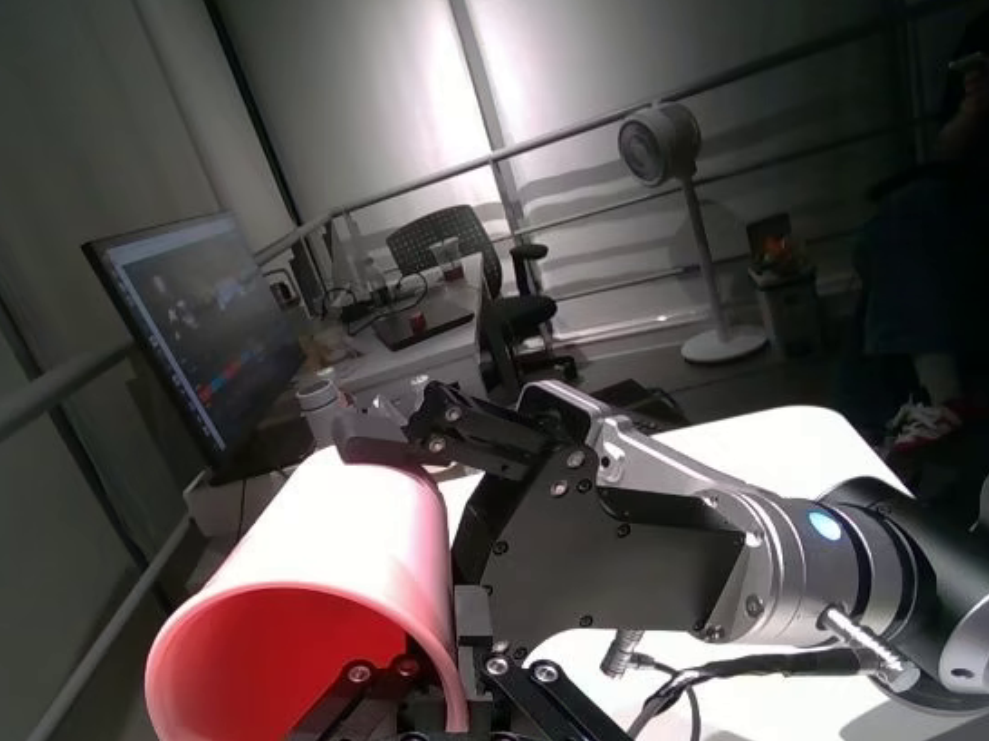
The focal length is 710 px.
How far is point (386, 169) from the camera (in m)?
3.507
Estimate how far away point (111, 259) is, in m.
0.985
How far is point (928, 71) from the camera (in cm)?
274.9
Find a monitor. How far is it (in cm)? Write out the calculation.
Location: (189, 334)
Edges: (154, 228), (265, 415)
Size in the image = sqrt((265 - 154)^2 + (415 - 228)^2) = 217 px
Physical size: about 36.7 cm
Depth = focal length * physical size / size in the image = 710 * 36.7 / 217 = 120.1 cm
